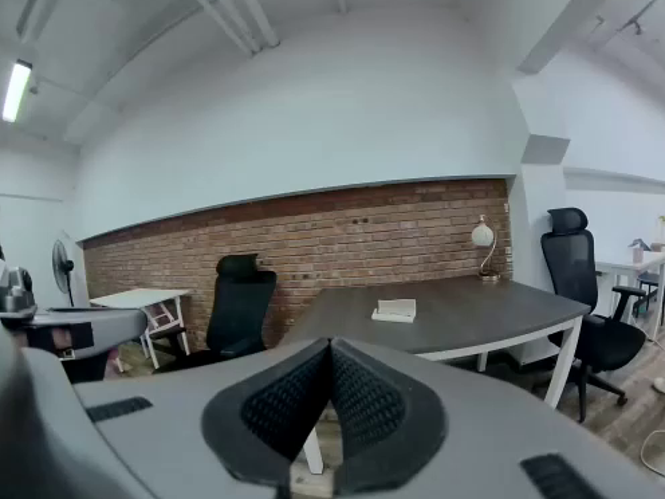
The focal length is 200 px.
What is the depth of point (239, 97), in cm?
131.1
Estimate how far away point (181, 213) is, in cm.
147.2
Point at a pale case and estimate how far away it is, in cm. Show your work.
Pixel: (394, 309)
Opposite edges: (373, 311), (416, 311)
Span in pixels = 416 − 373 = 43 px
True span ≈ 18.3 cm
Distance = focal length × true span ÷ span in pixels = 200 × 18.3 ÷ 43 = 85.1 cm
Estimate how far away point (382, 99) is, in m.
1.158
